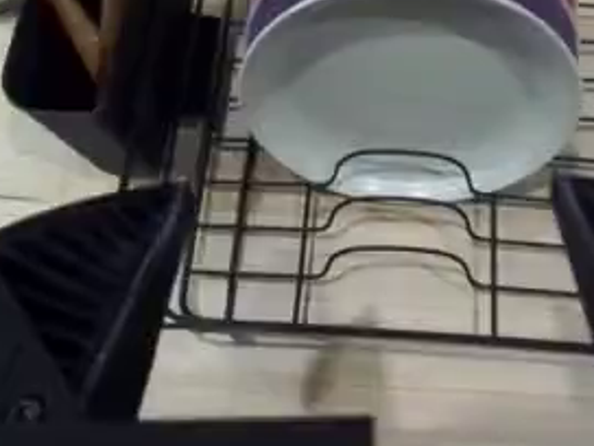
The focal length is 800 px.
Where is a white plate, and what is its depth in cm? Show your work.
Pixel: (407, 64)
Edge pixels: (241, 88), (577, 88)
Size in pixels = 577 - 241 = 336 px
True size ~ 17.1 cm
Distance = focal length * true size / size in pixels = 800 * 17.1 / 336 = 40.7 cm
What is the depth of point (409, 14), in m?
0.385
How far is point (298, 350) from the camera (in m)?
0.450
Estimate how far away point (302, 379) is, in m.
0.444
